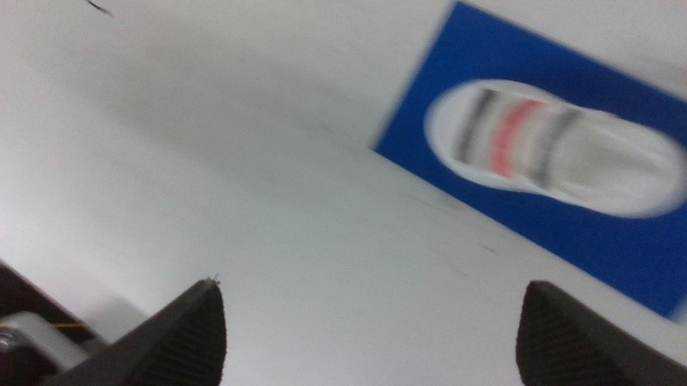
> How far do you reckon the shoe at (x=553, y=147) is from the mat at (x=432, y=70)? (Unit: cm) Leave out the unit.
8.9
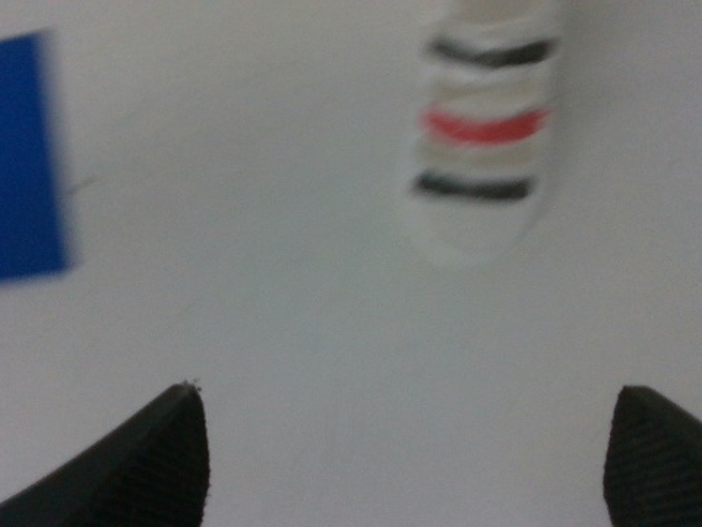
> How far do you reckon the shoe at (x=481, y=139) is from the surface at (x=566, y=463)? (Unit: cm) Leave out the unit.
13.3
